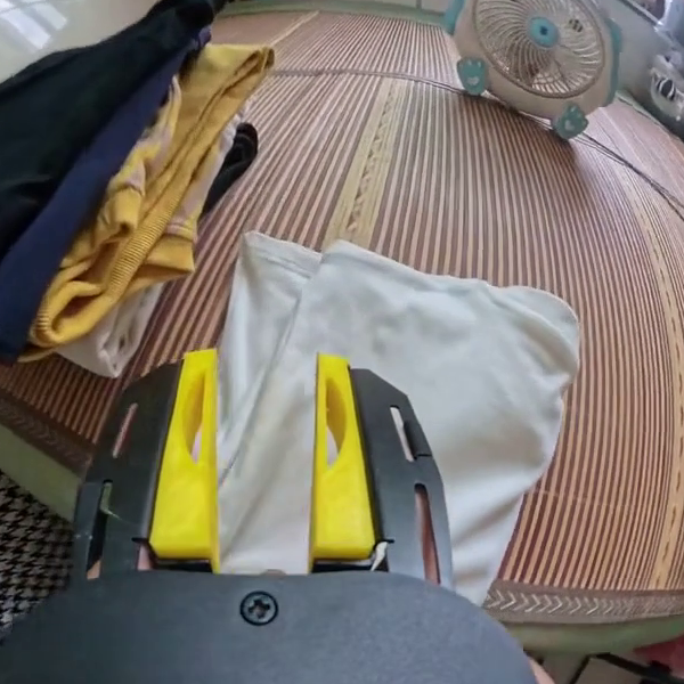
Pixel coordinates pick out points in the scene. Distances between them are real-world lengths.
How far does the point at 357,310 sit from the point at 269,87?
46.0 cm

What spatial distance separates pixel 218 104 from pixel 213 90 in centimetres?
1.3

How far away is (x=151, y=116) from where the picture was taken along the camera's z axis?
15.9 centimetres

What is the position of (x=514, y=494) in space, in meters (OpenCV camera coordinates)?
(0.135, 0.108, 0.209)

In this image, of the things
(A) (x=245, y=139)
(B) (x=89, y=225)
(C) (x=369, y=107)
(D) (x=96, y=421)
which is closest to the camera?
(B) (x=89, y=225)

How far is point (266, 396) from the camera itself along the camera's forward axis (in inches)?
8.30

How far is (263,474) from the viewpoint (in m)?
0.197

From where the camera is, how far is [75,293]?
130mm

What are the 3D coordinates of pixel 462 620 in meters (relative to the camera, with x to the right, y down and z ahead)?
(0.025, 0.049, 0.043)

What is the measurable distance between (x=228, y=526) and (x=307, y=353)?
0.436ft

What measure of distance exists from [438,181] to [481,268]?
117mm

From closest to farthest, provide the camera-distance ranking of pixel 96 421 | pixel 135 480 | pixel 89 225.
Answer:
1. pixel 135 480
2. pixel 89 225
3. pixel 96 421

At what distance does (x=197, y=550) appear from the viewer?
0.052 m

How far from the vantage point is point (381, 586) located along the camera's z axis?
0.156ft

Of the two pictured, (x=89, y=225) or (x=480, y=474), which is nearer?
(x=89, y=225)

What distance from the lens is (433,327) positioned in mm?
253

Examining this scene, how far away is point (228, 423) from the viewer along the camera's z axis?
0.203 metres

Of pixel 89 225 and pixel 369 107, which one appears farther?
pixel 369 107

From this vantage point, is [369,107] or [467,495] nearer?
[467,495]

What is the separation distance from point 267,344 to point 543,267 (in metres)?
0.278

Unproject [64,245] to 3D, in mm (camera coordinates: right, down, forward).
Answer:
(-141, -55, 120)

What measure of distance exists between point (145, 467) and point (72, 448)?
9.17 inches

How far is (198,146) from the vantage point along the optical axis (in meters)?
0.188
